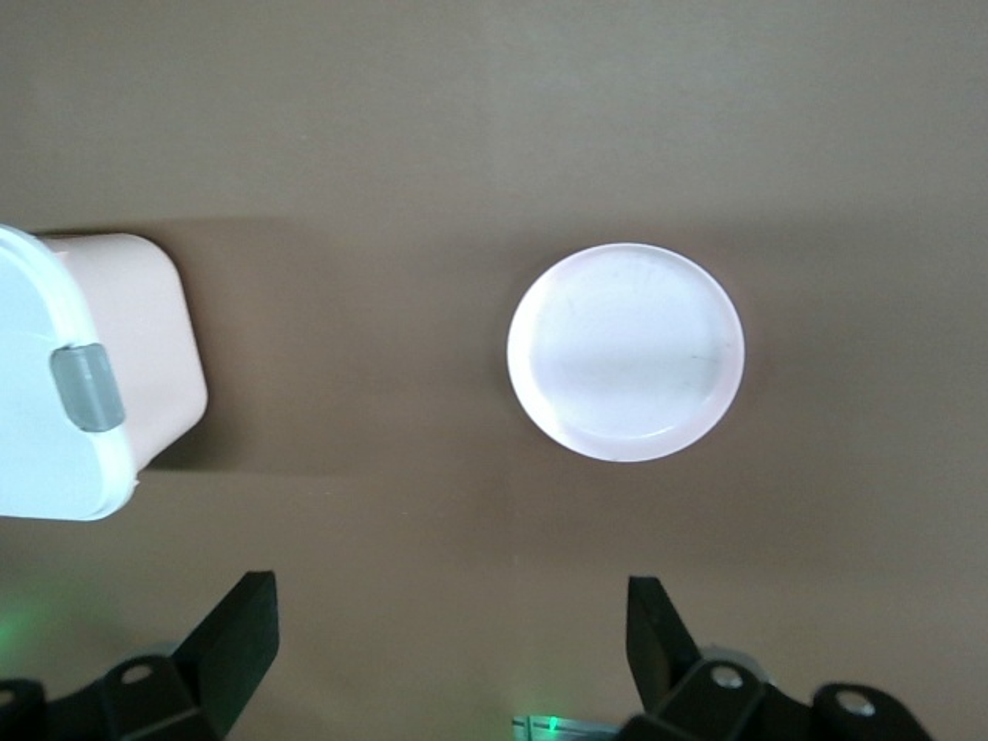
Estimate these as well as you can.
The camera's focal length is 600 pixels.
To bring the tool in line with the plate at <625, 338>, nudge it right.
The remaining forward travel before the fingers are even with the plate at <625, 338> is 33.0 centimeters.
